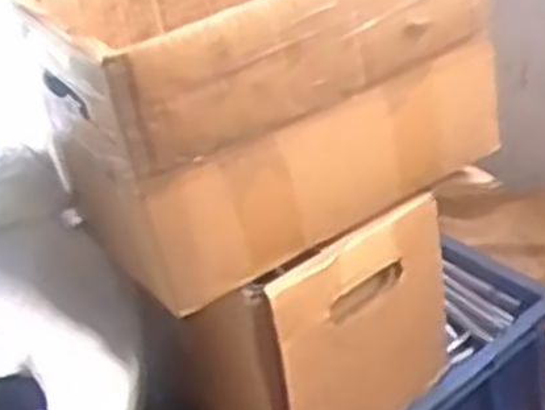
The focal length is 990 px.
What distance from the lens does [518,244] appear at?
1183mm

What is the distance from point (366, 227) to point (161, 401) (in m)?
0.24

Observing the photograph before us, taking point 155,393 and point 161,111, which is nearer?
point 161,111

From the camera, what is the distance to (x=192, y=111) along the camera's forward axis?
2.079 ft

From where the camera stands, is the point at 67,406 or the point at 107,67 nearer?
the point at 107,67

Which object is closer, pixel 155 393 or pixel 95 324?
pixel 95 324

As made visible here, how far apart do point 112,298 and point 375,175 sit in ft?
0.74

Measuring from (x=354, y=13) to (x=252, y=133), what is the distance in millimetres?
110

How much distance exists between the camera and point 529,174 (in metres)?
1.35

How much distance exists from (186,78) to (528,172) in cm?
83.8

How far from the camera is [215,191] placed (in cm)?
67.3

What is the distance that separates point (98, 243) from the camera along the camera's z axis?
2.630 feet

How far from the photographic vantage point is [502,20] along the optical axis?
1287mm

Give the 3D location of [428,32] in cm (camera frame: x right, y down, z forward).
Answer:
(11.5, -12.7, 71.7)

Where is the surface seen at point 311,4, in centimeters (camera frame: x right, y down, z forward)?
(2.6, -13.4, 65.7)

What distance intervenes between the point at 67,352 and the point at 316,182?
210 mm

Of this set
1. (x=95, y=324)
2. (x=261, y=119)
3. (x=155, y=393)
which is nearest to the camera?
(x=261, y=119)

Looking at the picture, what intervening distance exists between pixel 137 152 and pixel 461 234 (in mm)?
646

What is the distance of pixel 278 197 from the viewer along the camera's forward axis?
2.284ft

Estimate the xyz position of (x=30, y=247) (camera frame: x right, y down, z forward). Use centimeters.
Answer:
(-17.6, 3.0, 74.3)

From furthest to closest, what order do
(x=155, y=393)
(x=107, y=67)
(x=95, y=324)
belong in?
(x=155, y=393), (x=95, y=324), (x=107, y=67)

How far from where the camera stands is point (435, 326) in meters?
0.84

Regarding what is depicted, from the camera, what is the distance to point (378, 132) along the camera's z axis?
727 mm
